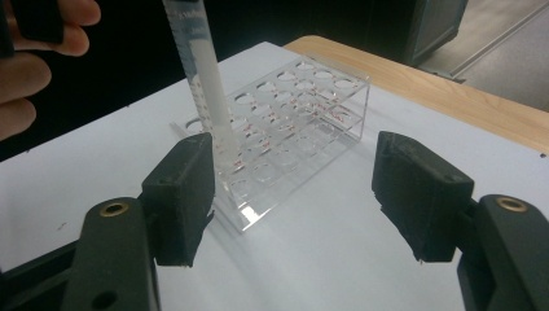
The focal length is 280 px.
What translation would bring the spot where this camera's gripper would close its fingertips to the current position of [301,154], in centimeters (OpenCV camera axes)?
(1.4, -0.7, 13.1)

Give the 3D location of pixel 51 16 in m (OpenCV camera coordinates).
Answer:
(-0.102, -0.064, 0.128)

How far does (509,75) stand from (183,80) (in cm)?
179.2

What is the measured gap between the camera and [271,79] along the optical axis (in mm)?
260

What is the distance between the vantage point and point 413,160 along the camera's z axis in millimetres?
80

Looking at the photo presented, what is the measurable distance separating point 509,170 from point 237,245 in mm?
243

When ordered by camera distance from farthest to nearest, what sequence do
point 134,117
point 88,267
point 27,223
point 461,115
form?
point 134,117
point 461,115
point 27,223
point 88,267

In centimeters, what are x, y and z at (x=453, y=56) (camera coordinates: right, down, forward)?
(108.8, -60.0, 169.3)

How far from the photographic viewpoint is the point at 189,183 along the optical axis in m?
0.08

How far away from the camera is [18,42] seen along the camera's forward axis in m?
0.14

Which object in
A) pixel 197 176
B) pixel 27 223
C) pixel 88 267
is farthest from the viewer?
pixel 27 223

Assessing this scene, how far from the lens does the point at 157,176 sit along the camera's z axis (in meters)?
0.07

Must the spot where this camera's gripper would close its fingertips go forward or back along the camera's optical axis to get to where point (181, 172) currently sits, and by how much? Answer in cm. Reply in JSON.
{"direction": "back", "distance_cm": 3.8}

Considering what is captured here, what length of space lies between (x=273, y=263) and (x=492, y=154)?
0.733ft

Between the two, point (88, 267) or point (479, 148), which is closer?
point (88, 267)

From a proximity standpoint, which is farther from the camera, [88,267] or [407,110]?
[407,110]

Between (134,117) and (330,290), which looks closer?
(330,290)

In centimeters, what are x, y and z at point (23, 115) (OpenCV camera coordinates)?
(-12.6, -2.0, 14.1)

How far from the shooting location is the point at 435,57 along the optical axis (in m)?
1.70

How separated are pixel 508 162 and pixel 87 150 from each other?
436 mm

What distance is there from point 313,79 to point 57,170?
0.29 m

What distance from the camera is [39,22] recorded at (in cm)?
12.7

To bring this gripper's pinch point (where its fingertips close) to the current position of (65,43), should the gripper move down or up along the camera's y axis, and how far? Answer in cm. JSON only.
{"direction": "up", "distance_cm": 6.0}

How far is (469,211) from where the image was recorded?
71mm

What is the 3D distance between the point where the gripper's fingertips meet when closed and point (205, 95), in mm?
63

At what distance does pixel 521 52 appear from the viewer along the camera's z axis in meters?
1.65

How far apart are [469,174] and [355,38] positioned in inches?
47.87
